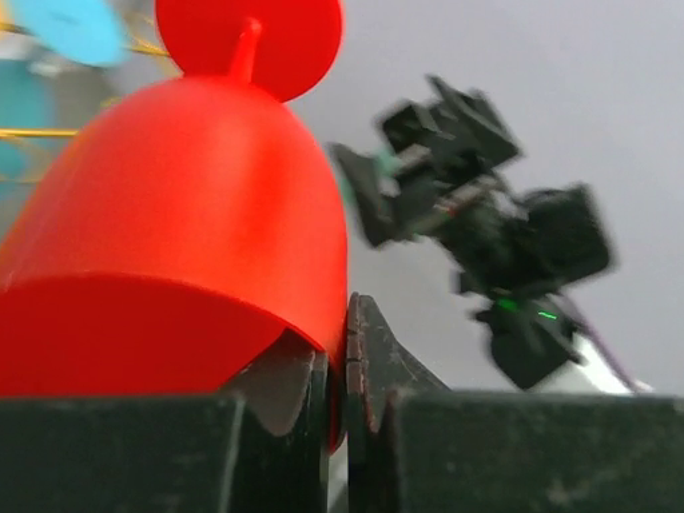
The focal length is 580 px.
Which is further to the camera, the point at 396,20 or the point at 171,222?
the point at 396,20

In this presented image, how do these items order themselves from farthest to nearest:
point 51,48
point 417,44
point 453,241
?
1. point 417,44
2. point 453,241
3. point 51,48

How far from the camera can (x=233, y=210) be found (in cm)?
11.1

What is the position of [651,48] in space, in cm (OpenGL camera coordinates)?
(36.3, 24.4, -65.9)

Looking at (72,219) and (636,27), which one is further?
(636,27)

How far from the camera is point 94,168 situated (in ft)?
0.382

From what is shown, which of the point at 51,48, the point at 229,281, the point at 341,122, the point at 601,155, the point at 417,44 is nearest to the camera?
the point at 229,281

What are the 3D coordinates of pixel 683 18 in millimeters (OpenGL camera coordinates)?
(389, 271, -637)

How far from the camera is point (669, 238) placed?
0.709 metres

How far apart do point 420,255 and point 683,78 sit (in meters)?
0.402

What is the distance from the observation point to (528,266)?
0.458m

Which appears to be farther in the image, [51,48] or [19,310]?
[51,48]

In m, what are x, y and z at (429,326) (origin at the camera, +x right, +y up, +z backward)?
(0.134, -0.106, -0.884)

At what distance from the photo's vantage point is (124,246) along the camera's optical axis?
10.0 centimetres

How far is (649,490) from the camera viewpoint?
31 mm

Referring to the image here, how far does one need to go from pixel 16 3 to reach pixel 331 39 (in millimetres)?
213

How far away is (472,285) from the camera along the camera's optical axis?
0.485m

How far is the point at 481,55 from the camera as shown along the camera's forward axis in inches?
29.15

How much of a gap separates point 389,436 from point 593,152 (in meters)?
0.759

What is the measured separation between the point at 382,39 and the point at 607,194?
1.189 feet

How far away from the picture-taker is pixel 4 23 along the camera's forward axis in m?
0.303

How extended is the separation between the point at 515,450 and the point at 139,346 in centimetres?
9.1

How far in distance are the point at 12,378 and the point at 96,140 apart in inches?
2.04
